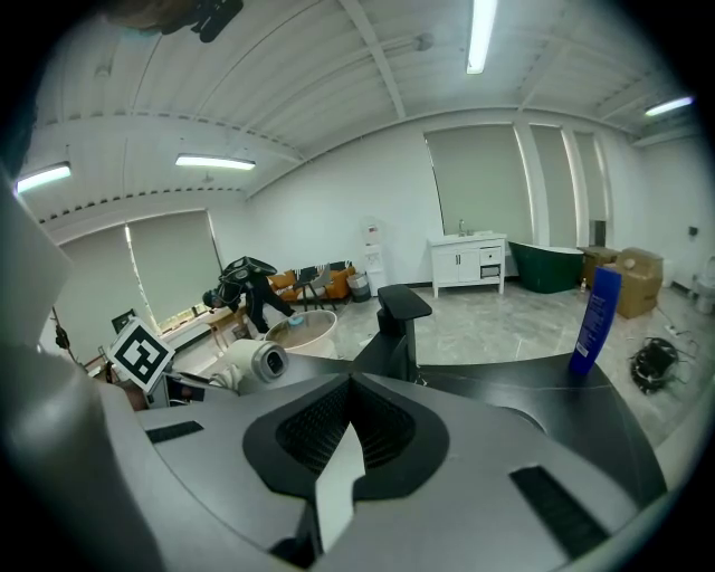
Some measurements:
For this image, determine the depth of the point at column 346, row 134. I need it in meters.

Approximately 2.047 m

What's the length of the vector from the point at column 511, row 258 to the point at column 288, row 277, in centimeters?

Approximately 380.6 cm

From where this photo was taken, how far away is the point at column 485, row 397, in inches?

Approximately 8.0 in

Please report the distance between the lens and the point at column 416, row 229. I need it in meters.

Approximately 2.375 m

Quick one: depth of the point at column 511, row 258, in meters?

Approximately 1.884 m

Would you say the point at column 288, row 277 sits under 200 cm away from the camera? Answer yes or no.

No

